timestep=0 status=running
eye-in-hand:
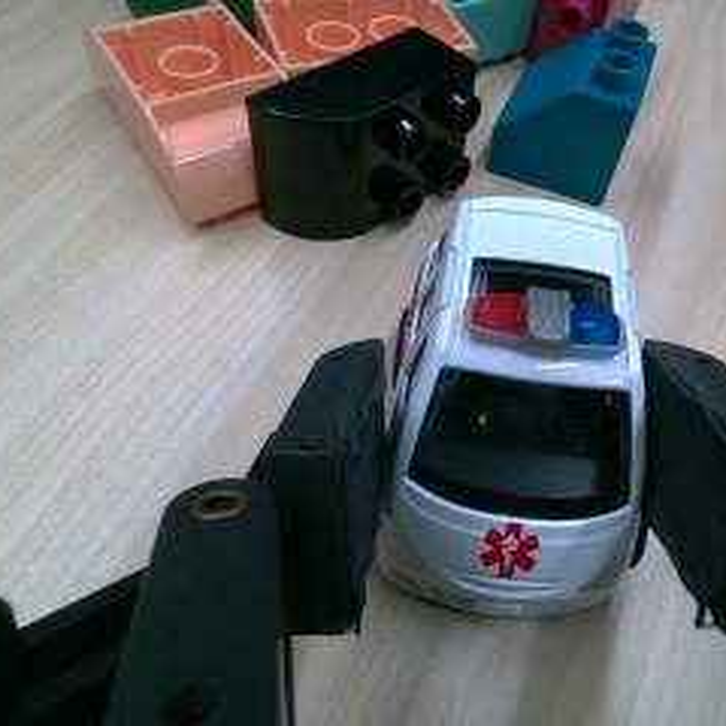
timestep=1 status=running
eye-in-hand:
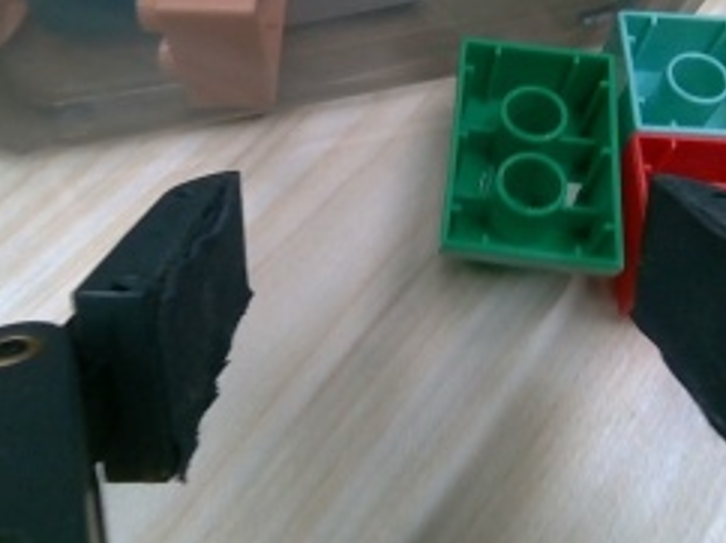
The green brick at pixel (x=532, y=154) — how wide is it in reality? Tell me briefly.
Looks like 32 millimetres.
